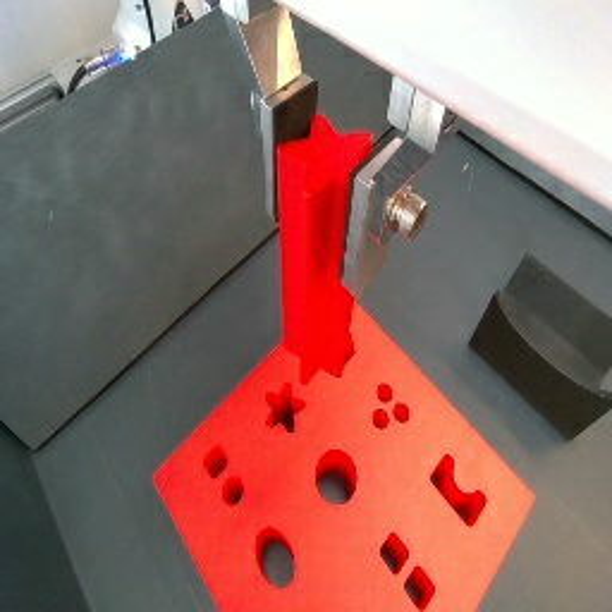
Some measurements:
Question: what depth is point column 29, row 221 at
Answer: 363 mm.

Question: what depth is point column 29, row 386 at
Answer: 373 mm.

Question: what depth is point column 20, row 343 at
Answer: 366 mm.

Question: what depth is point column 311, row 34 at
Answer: 502 mm.

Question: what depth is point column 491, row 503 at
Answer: 306 mm.

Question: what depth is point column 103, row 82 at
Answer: 383 mm.

